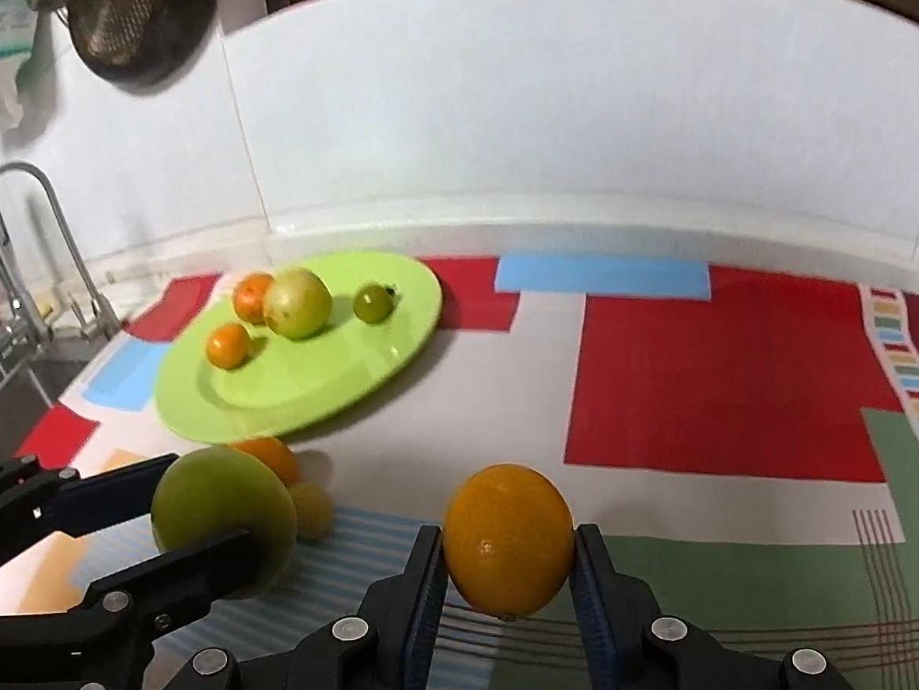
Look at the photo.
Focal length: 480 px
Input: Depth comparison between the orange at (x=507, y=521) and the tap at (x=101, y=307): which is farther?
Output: the tap
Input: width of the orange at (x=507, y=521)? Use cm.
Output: around 3.0 centimetres
